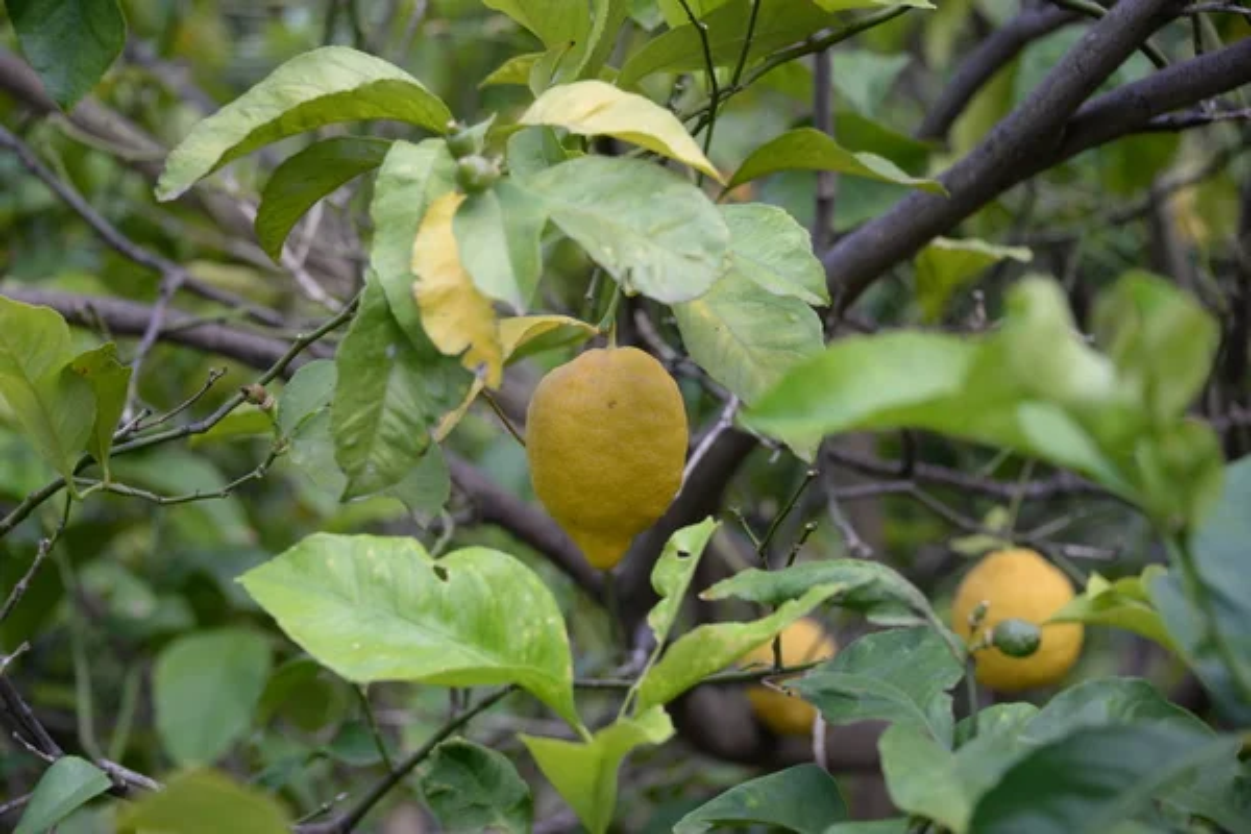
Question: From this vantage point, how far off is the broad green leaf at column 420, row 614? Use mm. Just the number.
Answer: 776

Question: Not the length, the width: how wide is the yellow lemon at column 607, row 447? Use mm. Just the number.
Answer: 67

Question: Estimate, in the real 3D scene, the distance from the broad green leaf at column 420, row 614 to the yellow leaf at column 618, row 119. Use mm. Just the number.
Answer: 203

